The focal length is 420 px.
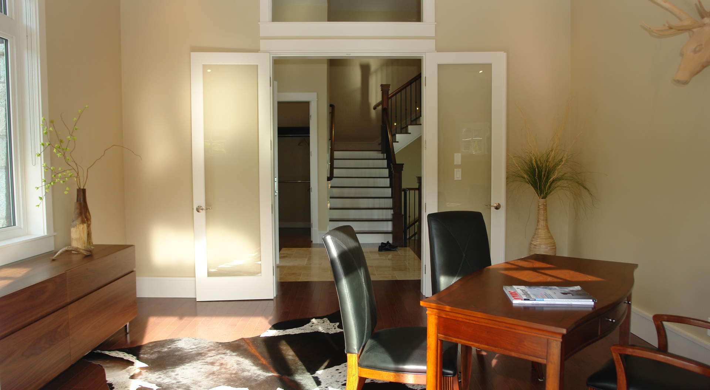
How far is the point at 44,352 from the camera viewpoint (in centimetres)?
228

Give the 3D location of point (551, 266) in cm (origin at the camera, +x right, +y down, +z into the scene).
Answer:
(110, 40, 236)

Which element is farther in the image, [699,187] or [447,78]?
[447,78]

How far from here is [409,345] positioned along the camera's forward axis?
1.95 metres

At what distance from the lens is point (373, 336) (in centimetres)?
206

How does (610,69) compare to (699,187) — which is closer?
(699,187)

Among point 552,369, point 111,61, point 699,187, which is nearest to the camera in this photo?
point 552,369

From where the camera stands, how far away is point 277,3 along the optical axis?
4.32 metres

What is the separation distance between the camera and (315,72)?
271 inches

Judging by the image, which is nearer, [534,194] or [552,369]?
[552,369]

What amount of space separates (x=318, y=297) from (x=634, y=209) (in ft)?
9.18

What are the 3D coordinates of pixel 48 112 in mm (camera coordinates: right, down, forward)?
(-2220, -601, 3051)

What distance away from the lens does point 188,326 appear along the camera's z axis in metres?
3.42

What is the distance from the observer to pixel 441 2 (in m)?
4.12

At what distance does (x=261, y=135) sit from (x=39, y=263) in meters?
2.06

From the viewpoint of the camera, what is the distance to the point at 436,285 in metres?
2.45

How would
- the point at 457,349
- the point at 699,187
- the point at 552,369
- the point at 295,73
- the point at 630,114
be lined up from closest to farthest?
the point at 552,369, the point at 457,349, the point at 699,187, the point at 630,114, the point at 295,73

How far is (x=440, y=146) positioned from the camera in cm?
415

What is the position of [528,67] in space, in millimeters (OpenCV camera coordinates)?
(1709, -1255, 4141)

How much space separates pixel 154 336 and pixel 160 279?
3.63 ft

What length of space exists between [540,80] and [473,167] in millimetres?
1084

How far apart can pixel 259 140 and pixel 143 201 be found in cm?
131

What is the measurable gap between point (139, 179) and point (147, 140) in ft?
1.30
